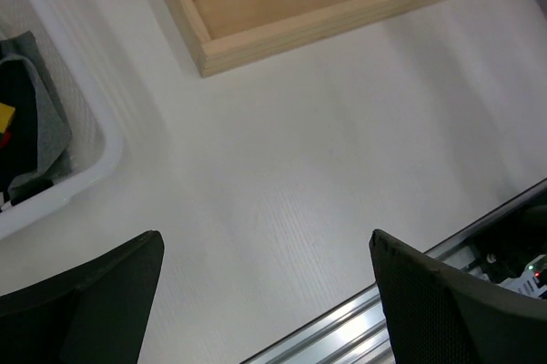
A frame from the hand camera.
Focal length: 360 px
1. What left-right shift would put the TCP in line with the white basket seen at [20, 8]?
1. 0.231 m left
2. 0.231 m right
1
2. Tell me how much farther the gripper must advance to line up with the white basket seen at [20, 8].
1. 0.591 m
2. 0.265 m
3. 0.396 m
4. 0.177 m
2
